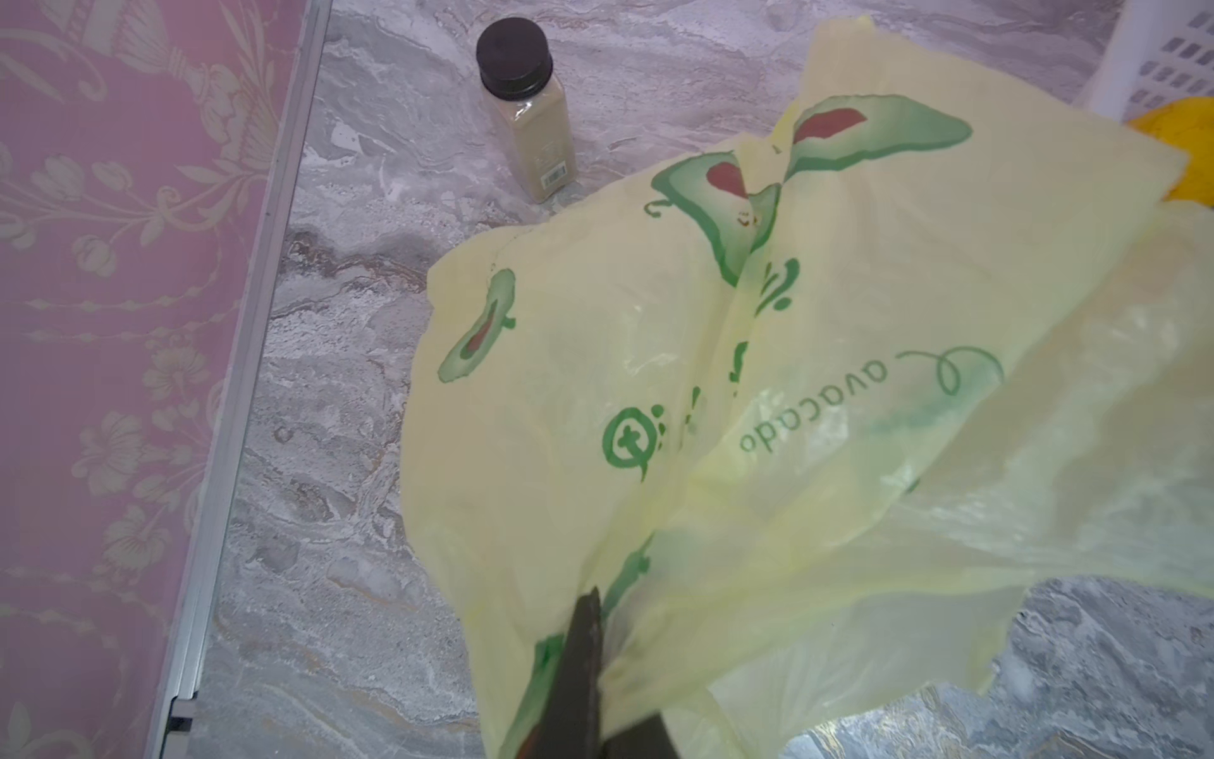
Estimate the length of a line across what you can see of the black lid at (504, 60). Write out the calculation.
Actual size ≈ 4.1 cm
Edge pixels: (479, 66), (549, 50)
Apparent size = √((549 − 479)² + (66 − 50)²) = 72 px
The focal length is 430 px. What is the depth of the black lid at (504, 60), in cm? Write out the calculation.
Depth = focal length × actual size / apparent size = 430 × 4.1 / 72 = 24.5 cm
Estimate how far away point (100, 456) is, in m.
0.285
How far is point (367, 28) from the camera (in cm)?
38.8
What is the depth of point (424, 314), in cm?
32.6
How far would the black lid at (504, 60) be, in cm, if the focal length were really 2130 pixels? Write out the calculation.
Depth = focal length × actual size / apparent size = 2130 × 4.1 / 72 = 121.3 cm
